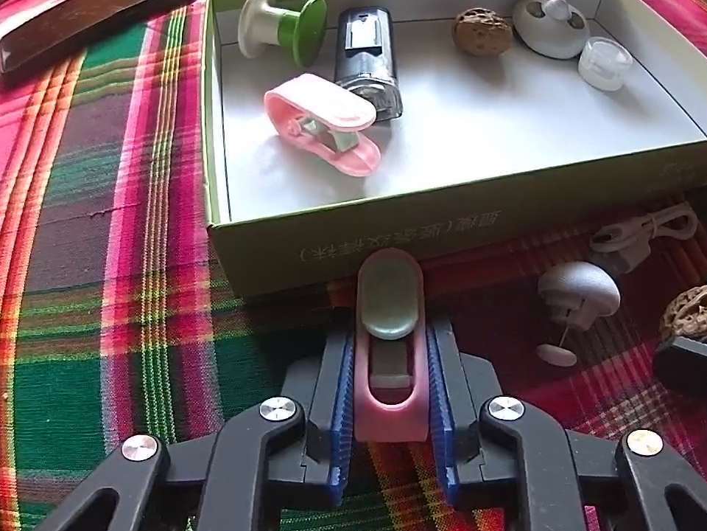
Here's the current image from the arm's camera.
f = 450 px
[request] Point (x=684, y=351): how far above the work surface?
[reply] about 0.022 metres
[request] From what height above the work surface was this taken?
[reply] about 0.124 metres
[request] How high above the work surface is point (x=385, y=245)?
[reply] about 0.018 metres
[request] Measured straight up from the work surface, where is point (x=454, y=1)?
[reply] about 0.016 metres
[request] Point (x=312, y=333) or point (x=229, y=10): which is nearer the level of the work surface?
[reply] point (x=312, y=333)
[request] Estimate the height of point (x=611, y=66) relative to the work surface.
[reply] about 0.017 metres
